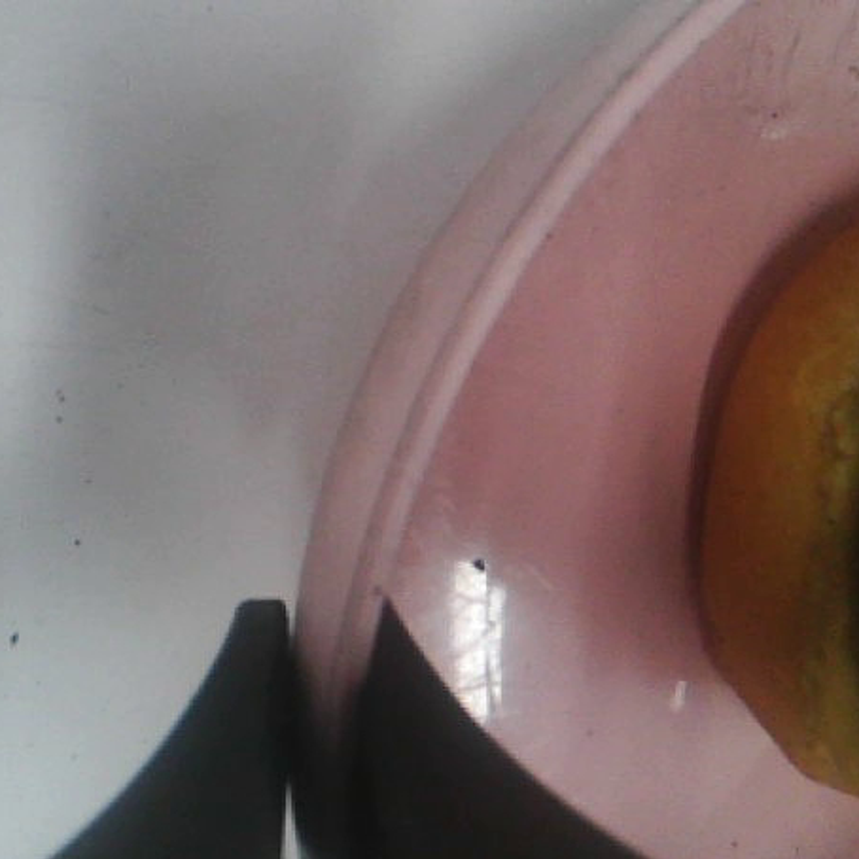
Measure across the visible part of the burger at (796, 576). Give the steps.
Physical size ≈ 7.6 cm
Opposite edges: (796, 245), (796, 765)
Size in the image = 765 - 245 = 520 px
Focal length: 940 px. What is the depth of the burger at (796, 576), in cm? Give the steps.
Distance from the camera = focal length × physical size / size in the image = 940 × 7.6 / 520 = 13.7 cm
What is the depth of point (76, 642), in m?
0.14
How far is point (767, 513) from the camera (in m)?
0.14
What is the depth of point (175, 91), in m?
0.13
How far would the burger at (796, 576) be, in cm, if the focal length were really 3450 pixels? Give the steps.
Distance from the camera = focal length × physical size / size in the image = 3450 × 7.6 / 520 = 50.4 cm
